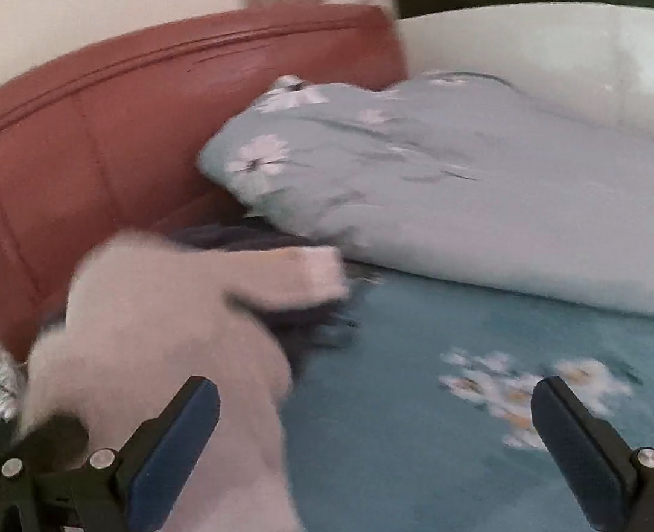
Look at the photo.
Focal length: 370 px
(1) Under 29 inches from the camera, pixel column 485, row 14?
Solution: No
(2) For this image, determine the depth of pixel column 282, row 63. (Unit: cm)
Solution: About 104.0 centimeters
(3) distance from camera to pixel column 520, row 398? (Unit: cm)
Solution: About 34.7 centimeters
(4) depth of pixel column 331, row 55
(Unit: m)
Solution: About 1.153 meters
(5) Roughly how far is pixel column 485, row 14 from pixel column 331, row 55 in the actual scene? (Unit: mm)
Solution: About 807 millimeters
